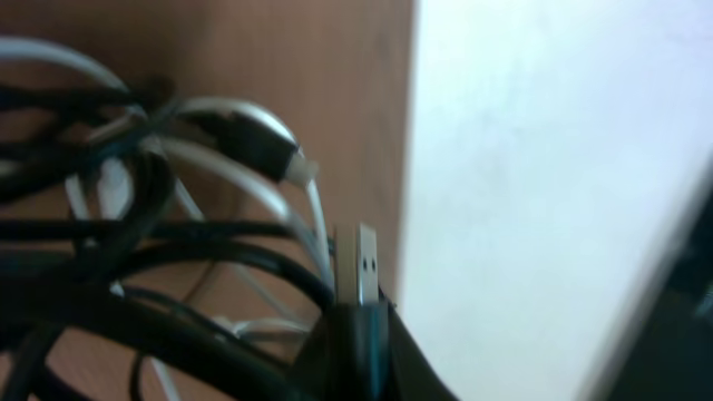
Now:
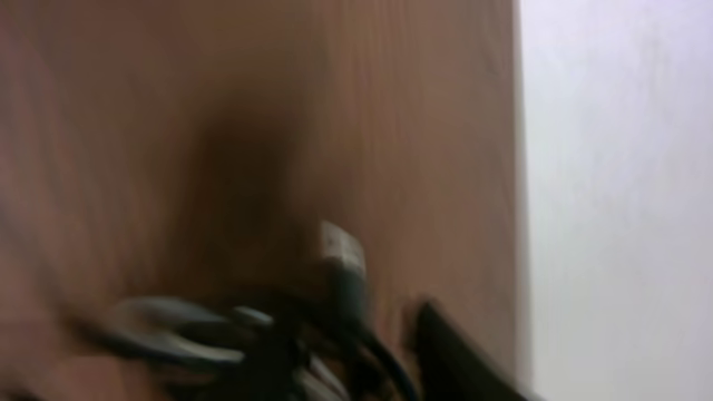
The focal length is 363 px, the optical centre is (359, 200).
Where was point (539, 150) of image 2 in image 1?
[428, 51]
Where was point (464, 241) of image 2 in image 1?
[341, 130]
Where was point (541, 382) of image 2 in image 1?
[407, 276]
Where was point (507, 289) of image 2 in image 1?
[383, 188]
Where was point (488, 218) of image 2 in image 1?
[369, 112]
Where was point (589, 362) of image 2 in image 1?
[447, 256]
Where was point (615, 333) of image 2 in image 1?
[470, 230]
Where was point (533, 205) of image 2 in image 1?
[416, 108]
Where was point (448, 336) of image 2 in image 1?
on the gripper
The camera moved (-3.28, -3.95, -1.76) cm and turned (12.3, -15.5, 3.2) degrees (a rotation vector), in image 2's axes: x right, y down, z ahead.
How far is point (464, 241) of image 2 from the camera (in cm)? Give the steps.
Match in image 1: (341, 130)
Lens distortion: small
Without the rotation = (341, 130) rotated by (-12.3, 15.5, -3.2) degrees = (439, 207)
Disparity in y = 207 - 241 = -34 px
Pixels from centre = 207 - 200 = 7 px
Depth = (focal length * move down - pixels from centre * move ahead) / disparity = (363 * (-3.95) - 7 * (-1.76)) / (-34) = (-1433.85 - (-12.32)) / (-34) = -1421.53 / (-34) = 41.8 cm
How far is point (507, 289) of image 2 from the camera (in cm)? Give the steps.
Match in image 1: (383, 188)
Lens distortion: small
Without the rotation = (383, 188) rotated by (-12.3, 15.5, -3.2) degrees = (489, 264)
Disparity in y = 264 - 289 = -25 px
Pixels from centre = 264 - 200 = 64 px
Depth = (focal length * move down - pixels from centre * move ahead) / disparity = (363 * (-3.95) - 64 * (-1.76)) / (-25) = (-1433.85 - (-112.64)) / (-25) = -1321.21 / (-25) = 52.8 cm
